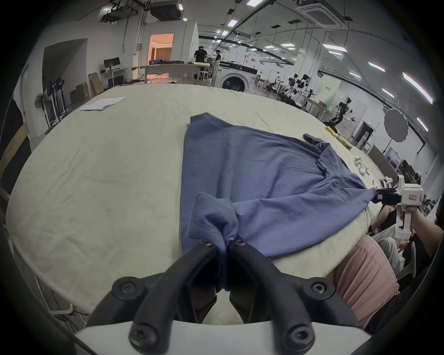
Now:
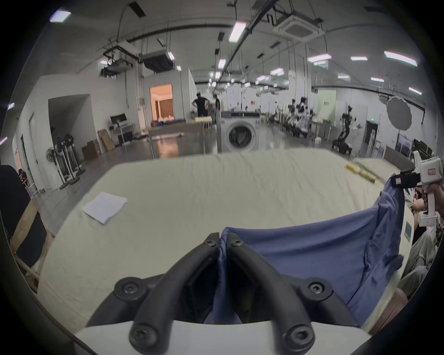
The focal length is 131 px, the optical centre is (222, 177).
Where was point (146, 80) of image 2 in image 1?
[147, 26]
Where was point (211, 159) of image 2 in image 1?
[205, 88]
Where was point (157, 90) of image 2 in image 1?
[157, 37]
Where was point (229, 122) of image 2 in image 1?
[225, 72]
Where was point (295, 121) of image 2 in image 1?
[292, 94]
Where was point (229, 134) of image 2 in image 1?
[224, 83]
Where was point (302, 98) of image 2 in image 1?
[305, 76]
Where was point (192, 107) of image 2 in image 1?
[191, 58]
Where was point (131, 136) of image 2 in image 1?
[121, 81]
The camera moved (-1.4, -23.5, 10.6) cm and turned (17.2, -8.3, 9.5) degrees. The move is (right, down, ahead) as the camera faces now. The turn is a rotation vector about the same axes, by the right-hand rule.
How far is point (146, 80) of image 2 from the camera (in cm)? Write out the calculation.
In image 1: (147, 26)
Lens distortion: too large to triangulate
Estimated depth ≈ 448.4 cm
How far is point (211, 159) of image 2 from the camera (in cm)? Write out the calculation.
In image 1: (205, 88)
Lens distortion: too large to triangulate
Estimated depth ≈ 84.0 cm
